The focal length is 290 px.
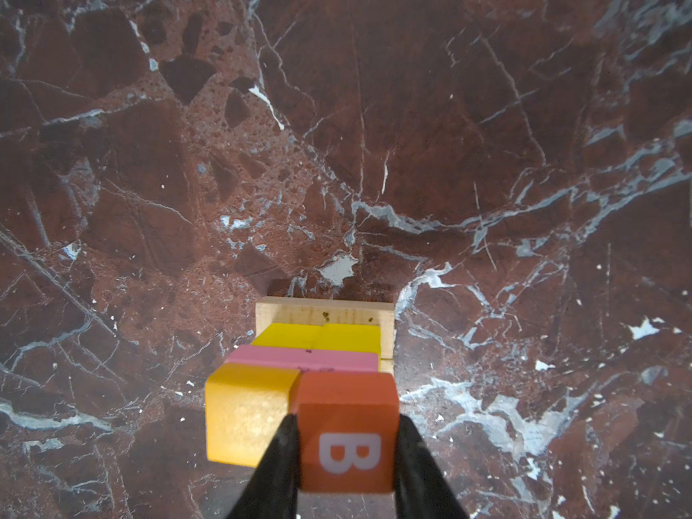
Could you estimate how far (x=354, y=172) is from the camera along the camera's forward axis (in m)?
0.157

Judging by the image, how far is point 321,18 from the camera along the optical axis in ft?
0.490

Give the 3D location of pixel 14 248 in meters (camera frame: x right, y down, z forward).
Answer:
(-0.220, -0.007, 0.192)

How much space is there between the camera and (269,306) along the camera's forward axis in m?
0.158

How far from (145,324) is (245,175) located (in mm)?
112

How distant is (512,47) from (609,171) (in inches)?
2.86

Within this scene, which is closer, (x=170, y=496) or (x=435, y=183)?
(x=435, y=183)

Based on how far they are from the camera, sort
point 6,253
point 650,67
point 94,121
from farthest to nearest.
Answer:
point 6,253, point 94,121, point 650,67

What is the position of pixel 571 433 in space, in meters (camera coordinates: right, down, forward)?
(0.124, 0.089, 0.160)

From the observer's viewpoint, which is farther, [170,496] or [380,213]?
[170,496]

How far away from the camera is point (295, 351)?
121mm

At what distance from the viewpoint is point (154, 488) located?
20.3 centimetres

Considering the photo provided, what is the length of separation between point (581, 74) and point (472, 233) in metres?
0.083

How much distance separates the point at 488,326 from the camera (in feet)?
0.520

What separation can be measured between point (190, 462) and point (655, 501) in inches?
10.88

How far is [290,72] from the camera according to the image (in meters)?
0.155

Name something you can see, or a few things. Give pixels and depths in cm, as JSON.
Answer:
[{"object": "orange-red cube", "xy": [344, 431], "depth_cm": 8.4}, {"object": "orange cube", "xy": [246, 411], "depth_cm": 9.9}, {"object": "pink brick", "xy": [302, 359], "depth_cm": 11.5}]

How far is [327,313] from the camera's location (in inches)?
6.07
